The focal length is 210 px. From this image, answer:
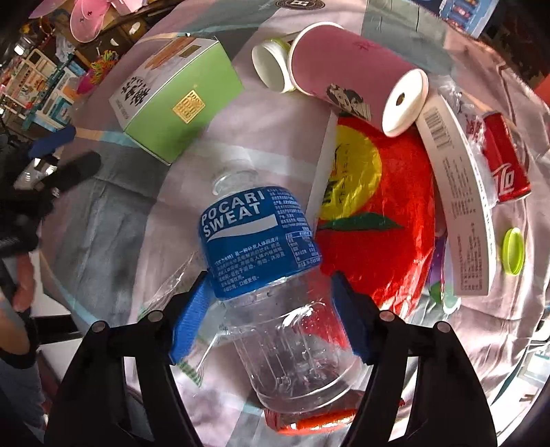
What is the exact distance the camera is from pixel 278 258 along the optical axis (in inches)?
3.61

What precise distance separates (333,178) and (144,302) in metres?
0.188

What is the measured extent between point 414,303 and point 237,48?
304 mm

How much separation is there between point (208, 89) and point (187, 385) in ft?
0.838

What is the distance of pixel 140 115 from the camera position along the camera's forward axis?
4.40 inches

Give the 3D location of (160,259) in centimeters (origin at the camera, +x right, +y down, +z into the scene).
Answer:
(-9.4, 3.1, 16.0)

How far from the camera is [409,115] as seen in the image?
111 millimetres

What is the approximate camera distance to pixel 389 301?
0.359ft

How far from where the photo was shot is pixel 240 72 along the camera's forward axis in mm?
181

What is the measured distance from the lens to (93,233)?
176 mm

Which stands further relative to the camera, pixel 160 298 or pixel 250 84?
pixel 250 84

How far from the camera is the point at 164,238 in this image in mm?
162

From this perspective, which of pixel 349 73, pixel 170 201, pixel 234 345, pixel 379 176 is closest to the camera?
pixel 349 73

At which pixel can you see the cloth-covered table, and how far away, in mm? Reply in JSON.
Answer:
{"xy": [113, 219], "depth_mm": 174}

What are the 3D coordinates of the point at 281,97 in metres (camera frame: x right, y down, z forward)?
(0.009, -0.114, 0.170)

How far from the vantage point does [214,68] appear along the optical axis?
0.405 feet

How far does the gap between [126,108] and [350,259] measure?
195mm

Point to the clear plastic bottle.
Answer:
(271, 274)

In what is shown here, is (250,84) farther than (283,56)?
Yes

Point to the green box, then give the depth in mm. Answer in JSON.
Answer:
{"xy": [178, 102], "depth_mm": 127}
